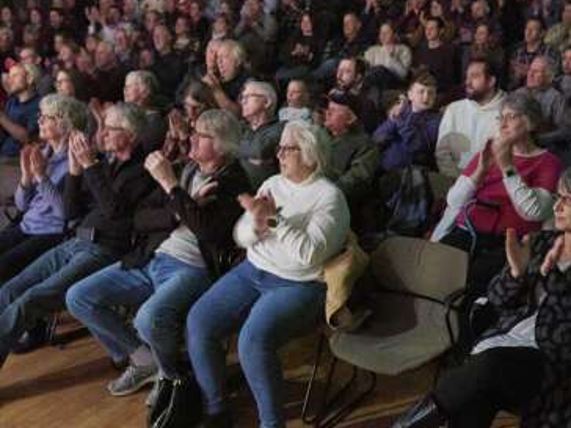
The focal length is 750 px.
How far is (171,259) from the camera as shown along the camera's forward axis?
3.26m

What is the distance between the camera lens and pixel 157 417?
9.72 ft

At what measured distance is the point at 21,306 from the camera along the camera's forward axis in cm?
315

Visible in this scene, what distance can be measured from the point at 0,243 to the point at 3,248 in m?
0.03

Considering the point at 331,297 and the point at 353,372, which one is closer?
the point at 331,297

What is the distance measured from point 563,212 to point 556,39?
461 cm

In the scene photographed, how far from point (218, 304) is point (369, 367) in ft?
2.10

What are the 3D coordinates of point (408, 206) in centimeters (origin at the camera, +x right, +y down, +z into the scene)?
(61, -3, 386)

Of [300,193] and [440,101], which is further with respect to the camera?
[440,101]

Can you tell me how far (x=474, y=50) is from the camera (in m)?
6.44

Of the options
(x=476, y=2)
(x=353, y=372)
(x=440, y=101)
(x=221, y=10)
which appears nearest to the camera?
(x=353, y=372)

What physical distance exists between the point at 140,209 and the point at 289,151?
2.62ft

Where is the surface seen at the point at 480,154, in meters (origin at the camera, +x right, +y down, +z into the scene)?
(0.84, -0.25, 3.37)

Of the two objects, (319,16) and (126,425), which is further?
(319,16)

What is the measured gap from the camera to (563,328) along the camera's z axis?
2393 millimetres

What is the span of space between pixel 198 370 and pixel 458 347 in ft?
3.30

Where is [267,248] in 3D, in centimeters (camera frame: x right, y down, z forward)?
(-8, 14, 300)

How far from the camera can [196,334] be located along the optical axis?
2906 millimetres

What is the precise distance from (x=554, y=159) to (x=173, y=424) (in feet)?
6.40

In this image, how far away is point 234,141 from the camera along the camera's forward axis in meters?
3.23

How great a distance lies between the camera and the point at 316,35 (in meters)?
8.31

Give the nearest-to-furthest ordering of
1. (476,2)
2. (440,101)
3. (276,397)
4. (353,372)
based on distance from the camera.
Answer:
1. (276,397)
2. (353,372)
3. (440,101)
4. (476,2)

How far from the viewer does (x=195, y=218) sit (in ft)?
10.1
